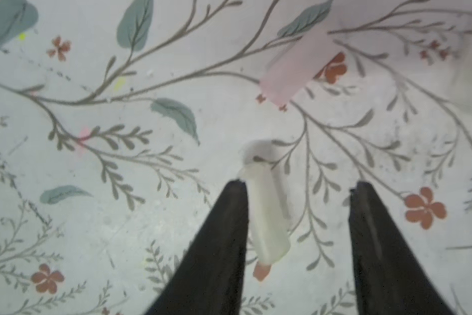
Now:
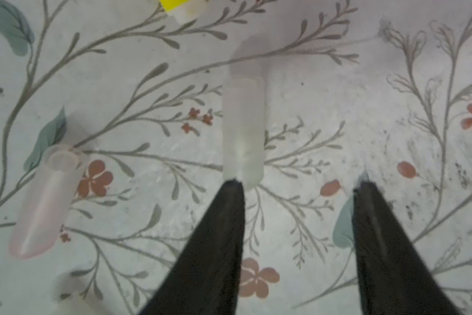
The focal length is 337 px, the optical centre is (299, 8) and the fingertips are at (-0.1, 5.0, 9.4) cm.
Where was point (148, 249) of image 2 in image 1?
[347, 145]
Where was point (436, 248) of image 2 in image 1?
out of view
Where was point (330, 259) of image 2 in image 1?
out of view
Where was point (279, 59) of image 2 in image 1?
out of view
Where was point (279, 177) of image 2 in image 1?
out of view
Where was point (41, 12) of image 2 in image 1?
out of view
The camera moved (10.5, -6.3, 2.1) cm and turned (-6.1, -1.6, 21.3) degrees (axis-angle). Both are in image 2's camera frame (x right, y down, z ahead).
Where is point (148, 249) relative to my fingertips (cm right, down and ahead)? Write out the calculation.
Same point in image 1: (347, 145)
Lens distortion: small
Without the rotation = (347, 145) rotated by (6.1, 1.6, -21.3) degrees = (394, 79)
Disparity in x = 394 − 148 = 246 px
Pixels from centre = 394 − 299 = 95 px
Depth = (focal length × move right − pixels from centre × move ahead) / disparity = (337 × 10.5 − 95 × 2.1) / 246 = (3538.5 − 199.5) / 246 = 3339 / 246 = 13.6 cm
Right of the camera ≈ -6.1 cm
Down from the camera ≈ 9.1 cm
Offset = (right, down, depth) − fingertips = (-6.1, 9.1, 13.6) − (-0.1, 5.0, 9.4) = (-6.0, 4.1, 4.2) cm
Would closing now pinch that exact spot? no
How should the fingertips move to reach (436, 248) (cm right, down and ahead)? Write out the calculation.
Same point in image 1: out of view, so can't triangulate
Depth ≈ 13.7 cm
Right of the camera ≈ 5.6 cm
Down from the camera ≈ 9.2 cm
Offset = (right, down, depth) − fingertips = (5.6, 9.2, 13.7) − (-0.1, 5.0, 9.4) = (5.7, 4.2, 4.3) cm
Would closing now pinch that exact spot? no
